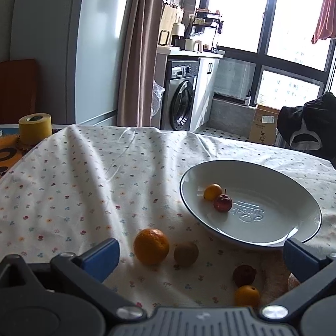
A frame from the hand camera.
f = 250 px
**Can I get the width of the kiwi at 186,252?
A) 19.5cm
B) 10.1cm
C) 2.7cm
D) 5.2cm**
C) 2.7cm

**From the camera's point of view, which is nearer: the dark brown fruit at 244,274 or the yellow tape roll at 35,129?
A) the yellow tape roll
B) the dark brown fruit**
B) the dark brown fruit

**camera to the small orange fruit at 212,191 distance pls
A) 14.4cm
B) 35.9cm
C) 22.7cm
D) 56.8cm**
B) 35.9cm

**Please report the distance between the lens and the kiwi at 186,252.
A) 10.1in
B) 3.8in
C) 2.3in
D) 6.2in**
A) 10.1in

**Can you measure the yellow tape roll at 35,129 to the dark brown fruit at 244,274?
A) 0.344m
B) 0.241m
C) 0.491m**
C) 0.491m

